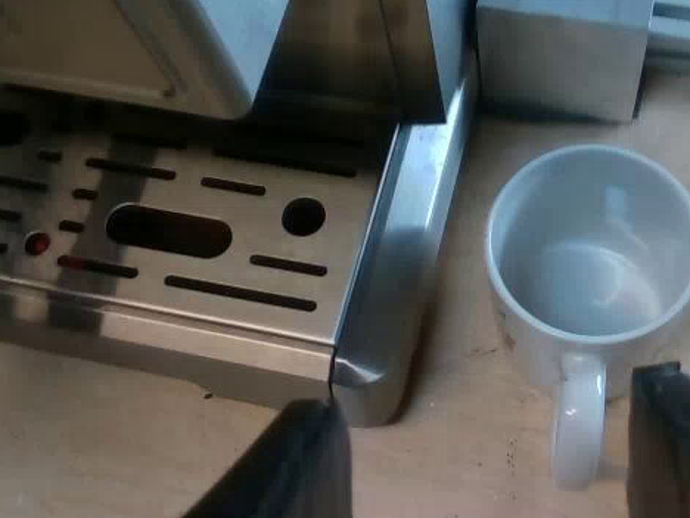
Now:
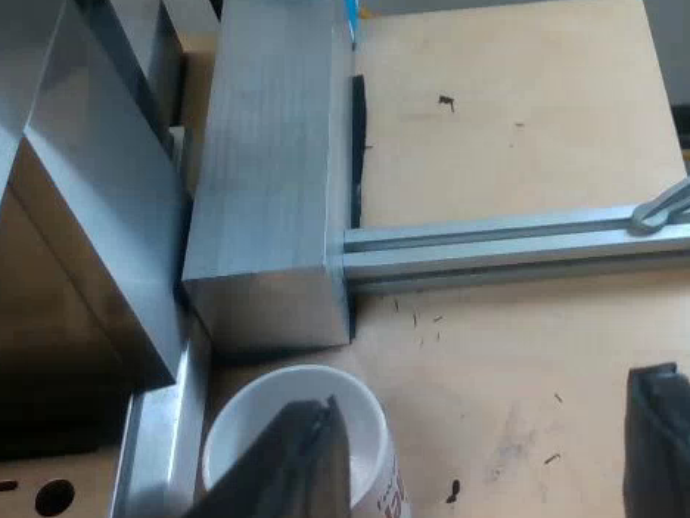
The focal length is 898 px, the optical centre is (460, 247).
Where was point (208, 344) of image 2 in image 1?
[477, 87]
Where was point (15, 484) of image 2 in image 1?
[263, 191]
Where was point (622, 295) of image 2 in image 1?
out of view
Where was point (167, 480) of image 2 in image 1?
[424, 226]
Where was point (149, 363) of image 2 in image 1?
[428, 93]
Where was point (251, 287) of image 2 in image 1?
[549, 32]
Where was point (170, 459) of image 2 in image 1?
[430, 205]
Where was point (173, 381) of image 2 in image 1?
[443, 119]
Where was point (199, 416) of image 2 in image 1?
[457, 166]
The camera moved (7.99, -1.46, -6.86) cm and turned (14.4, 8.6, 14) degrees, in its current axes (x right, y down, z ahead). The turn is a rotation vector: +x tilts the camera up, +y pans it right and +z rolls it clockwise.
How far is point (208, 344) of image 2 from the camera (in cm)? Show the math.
Same point in image 1: (477, 87)
Lens distortion: small
Corrected for the turn = (477, 87) rotated by (-14.4, -8.6, -14) degrees = (331, 329)
Parallax in x = 331 - 208 = 123 px
Pixels from centre = 331 - 460 = -129 px
Depth = (focal length · move right - pixels from centre · move ahead) / parallax = (898 · 7.99 - (-129) · (-6.86)) / 123 = (7175.02 - 884.94) / 123 = 6290.08 / 123 = 51.1 cm
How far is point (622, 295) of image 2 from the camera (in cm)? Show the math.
Same point in image 1: out of view, so can't triangulate
Estimated depth ≈ 54.8 cm
